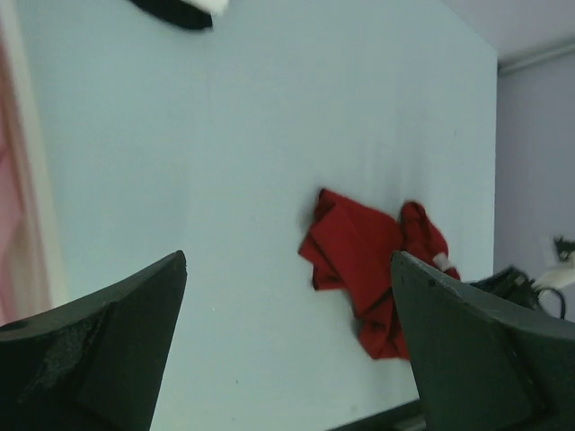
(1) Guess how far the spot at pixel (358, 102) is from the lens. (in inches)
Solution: I'd say 18.8 inches.
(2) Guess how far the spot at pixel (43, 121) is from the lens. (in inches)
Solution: I'd say 10.5 inches.
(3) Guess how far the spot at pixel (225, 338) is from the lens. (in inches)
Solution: I'd say 14.0 inches.
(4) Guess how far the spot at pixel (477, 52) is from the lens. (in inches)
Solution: I'd say 27.2 inches.
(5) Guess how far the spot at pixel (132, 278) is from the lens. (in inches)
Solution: I'd say 4.4 inches.
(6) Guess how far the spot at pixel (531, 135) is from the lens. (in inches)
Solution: I'd say 30.5 inches.
